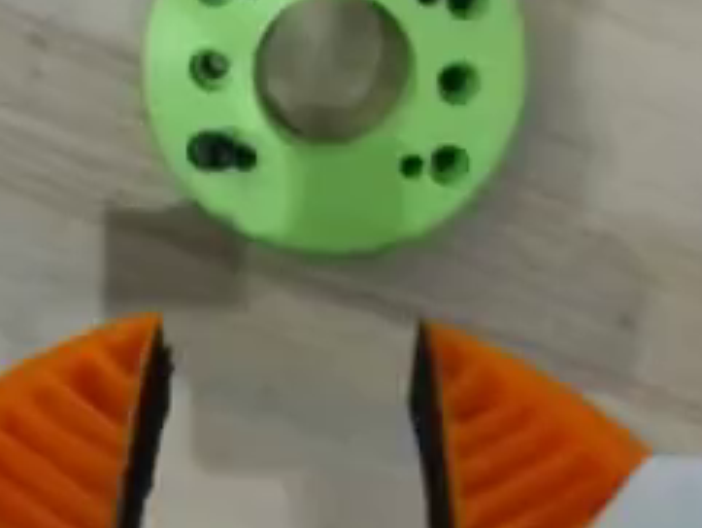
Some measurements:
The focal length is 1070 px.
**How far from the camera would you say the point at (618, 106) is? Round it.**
0.28 m or so.

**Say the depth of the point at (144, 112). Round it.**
It's roughly 0.27 m from the lens.

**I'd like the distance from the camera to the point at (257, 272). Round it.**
Approximately 0.28 m.

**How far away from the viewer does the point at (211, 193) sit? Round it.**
0.26 m.

